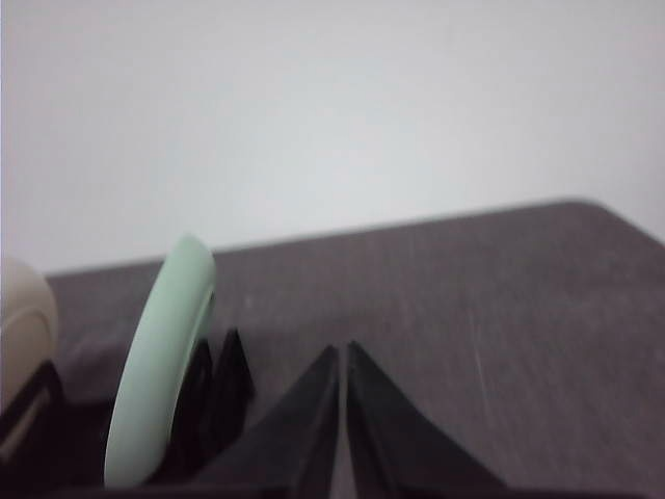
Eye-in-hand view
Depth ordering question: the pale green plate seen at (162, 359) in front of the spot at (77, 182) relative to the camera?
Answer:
Yep
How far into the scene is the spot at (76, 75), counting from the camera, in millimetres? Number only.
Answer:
673
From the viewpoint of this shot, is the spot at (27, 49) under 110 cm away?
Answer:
Yep
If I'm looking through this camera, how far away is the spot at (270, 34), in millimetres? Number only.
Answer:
657
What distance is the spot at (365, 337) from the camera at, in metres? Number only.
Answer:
0.522
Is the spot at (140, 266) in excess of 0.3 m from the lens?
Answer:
Yep
